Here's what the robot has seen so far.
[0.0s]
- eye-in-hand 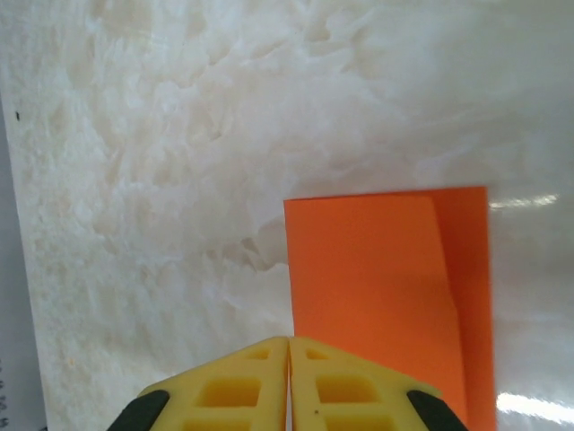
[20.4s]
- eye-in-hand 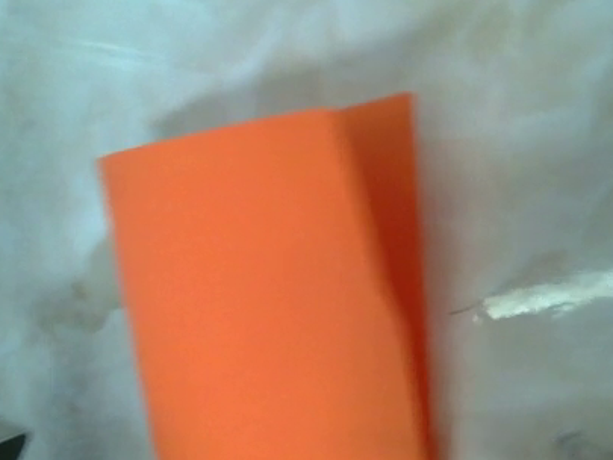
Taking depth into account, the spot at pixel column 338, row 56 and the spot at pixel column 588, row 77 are 53 mm apart.
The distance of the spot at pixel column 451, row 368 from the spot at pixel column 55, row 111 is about 176 mm.
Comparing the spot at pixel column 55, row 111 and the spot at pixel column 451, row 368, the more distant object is the spot at pixel column 55, row 111.
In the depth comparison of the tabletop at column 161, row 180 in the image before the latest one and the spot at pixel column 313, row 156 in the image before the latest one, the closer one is the spot at pixel column 313, row 156 in the image before the latest one.
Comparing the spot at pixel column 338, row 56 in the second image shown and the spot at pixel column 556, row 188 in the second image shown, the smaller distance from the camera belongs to the spot at pixel column 556, row 188 in the second image shown.
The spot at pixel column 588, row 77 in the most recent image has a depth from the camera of 87 mm.
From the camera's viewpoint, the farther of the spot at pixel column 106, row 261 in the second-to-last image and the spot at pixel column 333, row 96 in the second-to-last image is the spot at pixel column 106, row 261 in the second-to-last image.
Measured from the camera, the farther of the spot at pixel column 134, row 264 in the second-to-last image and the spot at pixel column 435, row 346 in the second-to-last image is the spot at pixel column 134, row 264 in the second-to-last image.
